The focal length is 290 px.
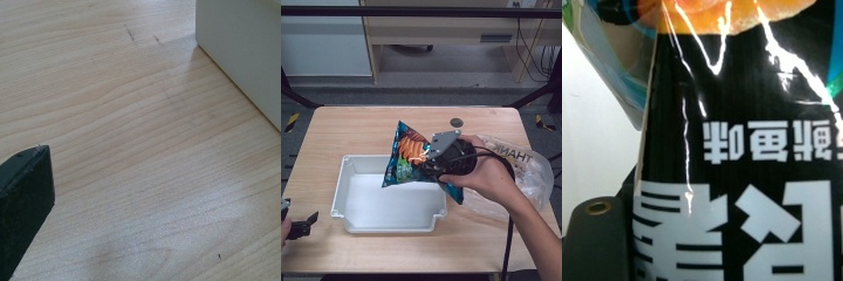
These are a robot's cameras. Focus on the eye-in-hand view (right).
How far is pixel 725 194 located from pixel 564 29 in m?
0.31

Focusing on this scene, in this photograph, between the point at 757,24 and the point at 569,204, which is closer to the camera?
the point at 757,24

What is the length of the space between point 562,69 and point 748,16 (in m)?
0.28

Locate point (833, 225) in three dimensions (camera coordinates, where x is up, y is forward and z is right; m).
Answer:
(-0.018, 0.058, 0.027)

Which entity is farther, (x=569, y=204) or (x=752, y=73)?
(x=569, y=204)

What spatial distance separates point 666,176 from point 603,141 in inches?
9.21

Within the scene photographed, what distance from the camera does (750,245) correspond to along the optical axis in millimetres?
60

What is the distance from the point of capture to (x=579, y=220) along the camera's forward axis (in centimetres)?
7.4

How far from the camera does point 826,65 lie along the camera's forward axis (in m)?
0.06

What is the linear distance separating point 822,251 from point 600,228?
0.164 ft

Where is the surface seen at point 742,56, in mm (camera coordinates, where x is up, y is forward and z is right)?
(18, 60, 9)

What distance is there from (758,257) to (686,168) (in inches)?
0.95

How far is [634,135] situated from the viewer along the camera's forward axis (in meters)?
0.29

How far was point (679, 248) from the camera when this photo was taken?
2.49 inches

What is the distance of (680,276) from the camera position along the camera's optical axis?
2.50 inches

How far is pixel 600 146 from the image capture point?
280mm

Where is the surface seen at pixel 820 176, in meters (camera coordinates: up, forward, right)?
(-0.008, 0.058, 0.025)

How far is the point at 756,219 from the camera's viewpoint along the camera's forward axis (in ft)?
0.20

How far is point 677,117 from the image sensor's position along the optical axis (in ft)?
0.20

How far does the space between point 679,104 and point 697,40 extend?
1.4 centimetres
